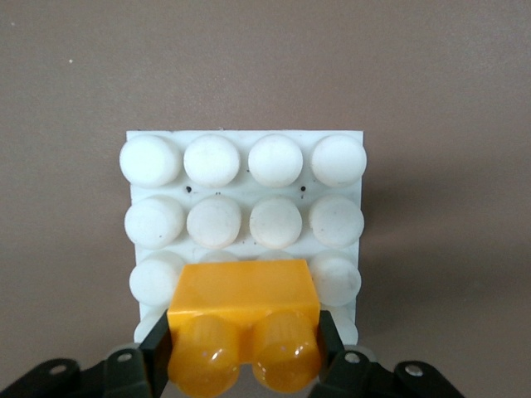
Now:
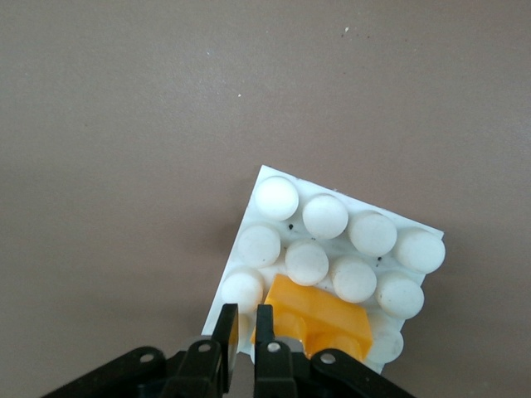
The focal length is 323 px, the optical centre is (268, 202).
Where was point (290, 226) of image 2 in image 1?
[188, 189]
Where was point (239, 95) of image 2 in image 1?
[70, 61]
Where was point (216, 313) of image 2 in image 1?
[147, 316]
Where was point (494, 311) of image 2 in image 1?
[454, 201]
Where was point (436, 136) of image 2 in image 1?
[311, 24]
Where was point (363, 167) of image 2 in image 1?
[243, 91]
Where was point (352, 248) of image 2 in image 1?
[261, 187]
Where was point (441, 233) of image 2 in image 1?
[359, 133]
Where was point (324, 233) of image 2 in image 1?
[215, 180]
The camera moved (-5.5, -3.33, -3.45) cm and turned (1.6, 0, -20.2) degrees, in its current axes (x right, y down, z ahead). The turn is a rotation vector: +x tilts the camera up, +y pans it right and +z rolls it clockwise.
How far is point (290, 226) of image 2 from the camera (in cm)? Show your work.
Same point in image 1: (188, 189)
Lens distortion: small
Corrected for the turn = (188, 189) rotated by (-1.6, 0, 20.2) degrees = (196, 171)
Shift in x = 196 − 290 = -94 px
Pixels from centre = 196 − 268 = -72 px
Depth = (focal length × move right − pixels from centre × move ahead) / shift = (323 × (-5.5) − (-72) × (-3.45)) / (-94) = (-1776.5 − 248.4) / (-94) = -2024.9 / (-94) = 21.5 cm
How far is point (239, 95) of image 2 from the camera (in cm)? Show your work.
Same point in image 1: (70, 61)
Lens distortion: small
Corrected for the turn = (70, 61) rotated by (-1.6, 0, 20.2) degrees = (131, 13)
Shift in x = 131 − 239 = -108 px
Pixels from centre = 131 − 268 = -137 px
Depth = (focal length × move right − pixels from centre × move ahead) / shift = (323 × (-5.5) − (-137) × (-3.45)) / (-108) = (-1776.5 − 472.65) / (-108) = -2249.15 / (-108) = 20.8 cm
